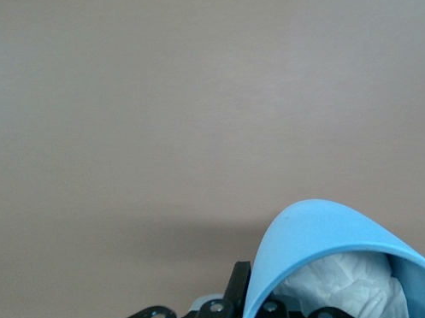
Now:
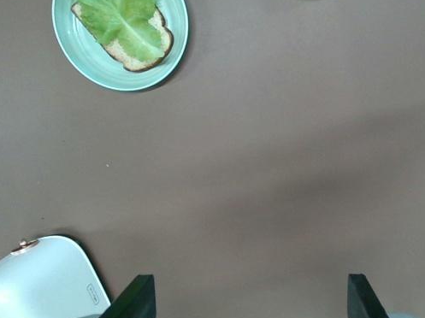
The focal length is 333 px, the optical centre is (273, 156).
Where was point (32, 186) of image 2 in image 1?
out of view
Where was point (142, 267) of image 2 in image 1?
out of view
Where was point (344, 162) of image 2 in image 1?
[212, 248]
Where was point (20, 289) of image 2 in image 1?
out of view
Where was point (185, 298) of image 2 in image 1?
out of view
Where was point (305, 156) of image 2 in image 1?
[149, 211]
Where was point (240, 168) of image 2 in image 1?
[29, 188]
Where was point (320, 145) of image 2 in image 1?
[181, 201]
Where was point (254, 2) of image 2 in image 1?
out of view
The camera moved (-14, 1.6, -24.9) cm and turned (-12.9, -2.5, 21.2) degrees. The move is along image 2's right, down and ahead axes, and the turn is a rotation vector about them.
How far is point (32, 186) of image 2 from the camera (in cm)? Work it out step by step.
In image 1: out of view, so can't triangulate
Depth ≈ 57.1 cm
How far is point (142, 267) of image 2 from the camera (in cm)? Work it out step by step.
In image 1: out of view, so can't triangulate
Depth ≈ 60.8 cm
